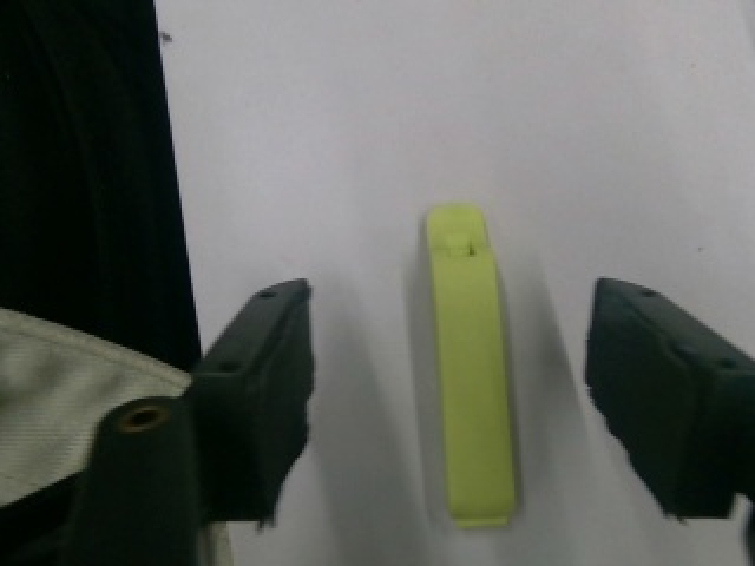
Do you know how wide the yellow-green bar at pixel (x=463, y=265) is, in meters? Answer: ~0.013m.
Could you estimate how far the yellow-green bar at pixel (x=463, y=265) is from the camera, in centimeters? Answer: ~10.8cm.
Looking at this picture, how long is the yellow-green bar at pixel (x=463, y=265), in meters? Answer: ~0.067m.
